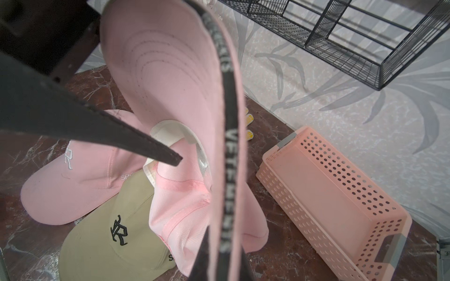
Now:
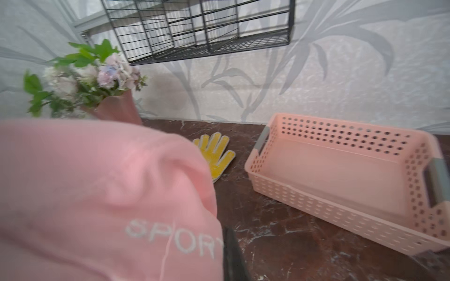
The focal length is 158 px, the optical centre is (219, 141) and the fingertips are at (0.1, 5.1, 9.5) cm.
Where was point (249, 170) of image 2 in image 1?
[264, 160]
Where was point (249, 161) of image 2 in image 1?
[268, 153]
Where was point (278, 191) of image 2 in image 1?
[276, 189]
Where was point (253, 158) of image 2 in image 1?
[272, 152]
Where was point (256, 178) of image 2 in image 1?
[266, 169]
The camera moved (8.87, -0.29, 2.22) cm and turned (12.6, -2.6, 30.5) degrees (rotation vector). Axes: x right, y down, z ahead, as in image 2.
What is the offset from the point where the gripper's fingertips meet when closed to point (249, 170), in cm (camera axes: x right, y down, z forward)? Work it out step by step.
In image 1: (264, 160)
Lens distortion: small
Without the rotation = (264, 160) rotated by (-12.6, 2.6, -30.5) degrees = (286, 166)
Parallax in x = 286 - 249 = 37 px
Pixels from centre = 286 - 219 = 67 px
Depth = (focal length * move right - pixels from centre * move ahead) / parallax = (158 * 8.87 - 67 * 2.22) / 37 = (1401.46 - 148.74) / 37 = 1252.72 / 37 = 33.9 cm
Right of the camera: about 6.3 cm
Down from the camera: about 5.8 cm
Offset = (right, down, depth) - fingertips = (6.3, 5.8, 33.9) - (0.1, 5.1, 9.5) = (6.2, 0.7, 24.4) cm
Between the fingers? no
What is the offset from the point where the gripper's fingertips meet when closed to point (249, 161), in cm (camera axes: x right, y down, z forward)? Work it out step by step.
In image 1: (268, 153)
Lens distortion: small
Without the rotation = (268, 153) rotated by (-12.6, 2.6, -30.5) degrees = (285, 158)
Parallax in x = 285 - 249 = 36 px
Pixels from centre = 285 - 219 = 66 px
Depth = (focal length * move right - pixels from centre * move ahead) / parallax = (158 * 8.87 - 66 * 2.22) / 36 = (1401.46 - 146.52) / 36 = 1254.94 / 36 = 34.9 cm
Right of the camera: about 6.6 cm
Down from the camera: about 4.1 cm
Offset = (right, down, depth) - fingertips = (6.6, 4.1, 34.9) - (0.1, 5.1, 9.5) = (6.5, -1.0, 25.4) cm
Between the fingers? no
